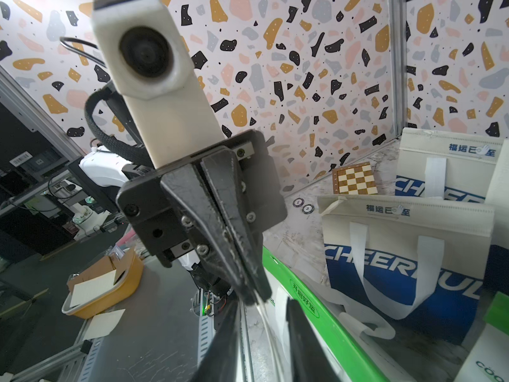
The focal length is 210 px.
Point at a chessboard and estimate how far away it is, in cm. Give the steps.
Pixel: (355, 178)
Edge pixels: (333, 186), (373, 177)
Size in pixels = √((373 − 333)² + (186 − 177)²) = 41 px
True size ≈ 12.0 cm
Depth = focal length × true size / size in pixels = 210 × 12.0 / 41 = 61.5 cm
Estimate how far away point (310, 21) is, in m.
0.611
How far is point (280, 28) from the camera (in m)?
0.608
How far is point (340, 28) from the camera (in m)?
0.632
